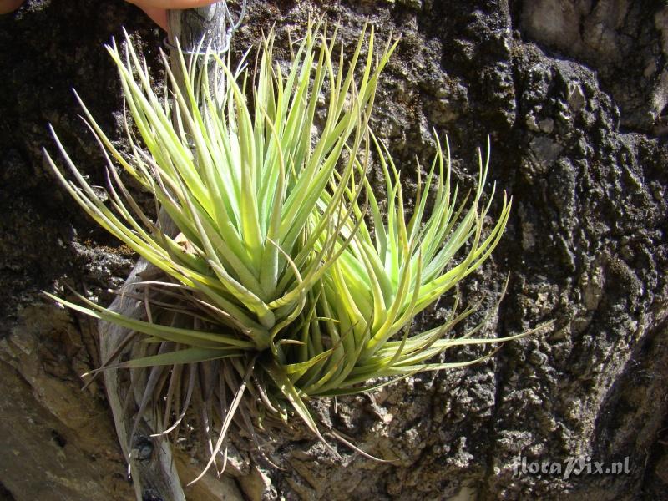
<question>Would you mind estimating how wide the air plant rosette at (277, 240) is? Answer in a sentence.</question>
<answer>In reality, the air plant rosette at (277, 240) is 9.1in wide.</answer>
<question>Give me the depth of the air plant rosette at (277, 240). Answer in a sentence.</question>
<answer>The image puts the air plant rosette at (277, 240) at a depth of 18.4in.</answer>
